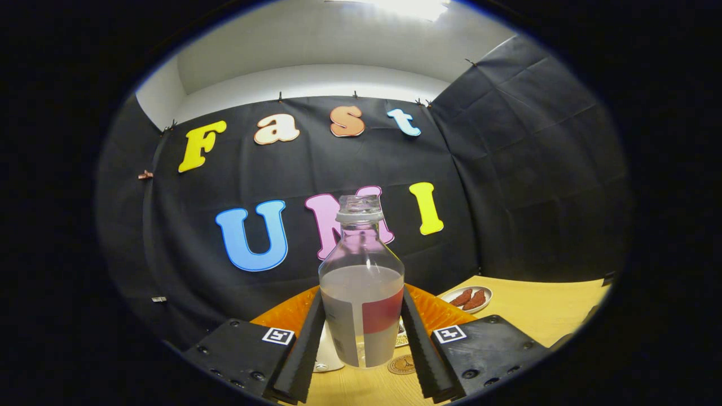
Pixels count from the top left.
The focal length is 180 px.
Distance from the bottle at (361,293) to the spot at pixel (277,172), in cm? Tell me briefly.
Roughly 73.7cm.

Distance, the spot at pixel (280,191) to the spot at pixel (361,347), in cm? Tell me briefly.
approx 69.8cm

Does the spot at pixel (277,172) or the bottle at (361,293) sit farther from the camera? Tell me briefly.
The spot at pixel (277,172) is further.

whether the spot at pixel (361,347) is farther from the viewer than the spot at pixel (280,191)
(Y/N)
N

